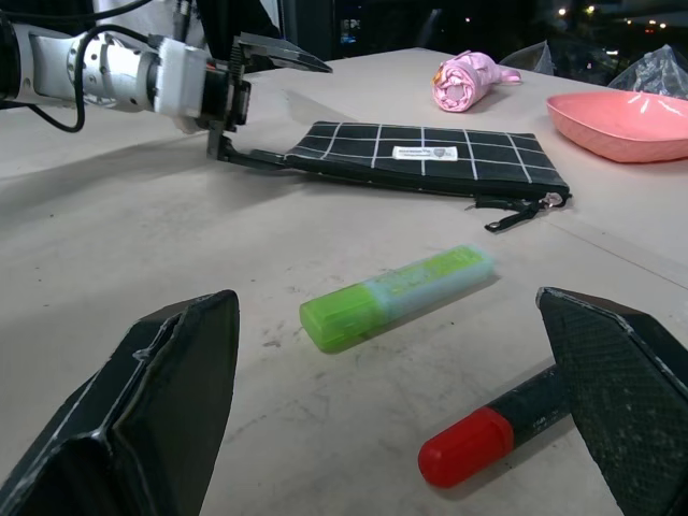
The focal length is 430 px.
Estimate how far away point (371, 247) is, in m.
0.275
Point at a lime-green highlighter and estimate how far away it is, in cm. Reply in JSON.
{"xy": [342, 317], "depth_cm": 20.6}
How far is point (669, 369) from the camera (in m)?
0.062
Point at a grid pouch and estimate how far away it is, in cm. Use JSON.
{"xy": [502, 169], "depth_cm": 33.2}
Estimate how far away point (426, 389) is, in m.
0.184
